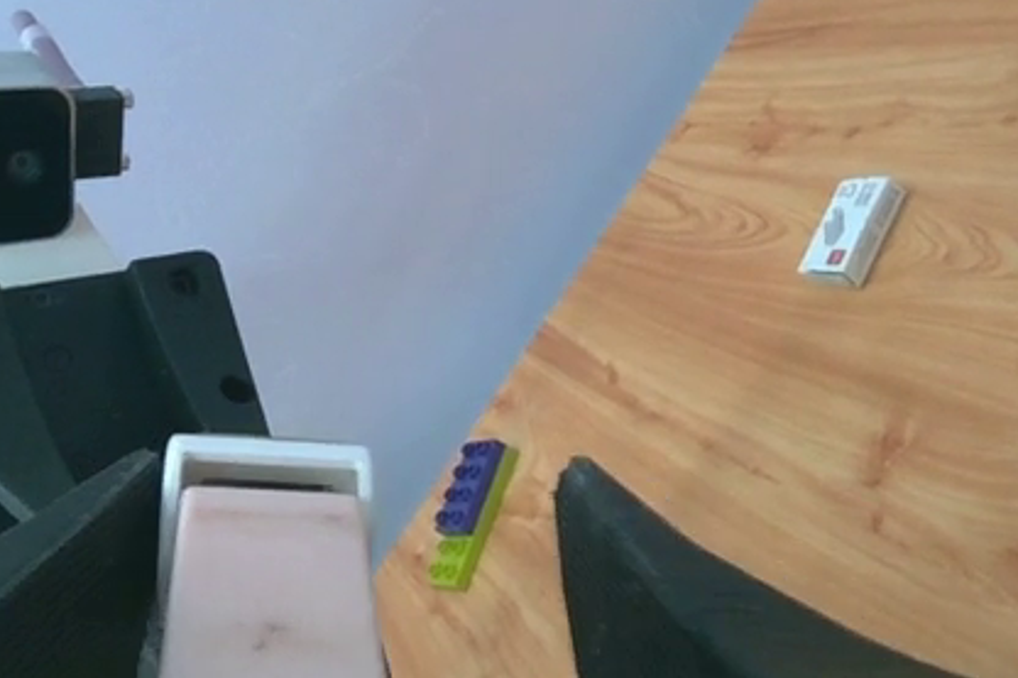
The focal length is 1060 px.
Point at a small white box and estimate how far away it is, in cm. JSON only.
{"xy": [862, 211], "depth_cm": 50.6}
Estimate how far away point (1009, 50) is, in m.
0.506
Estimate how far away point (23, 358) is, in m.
0.235
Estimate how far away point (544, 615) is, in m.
0.570
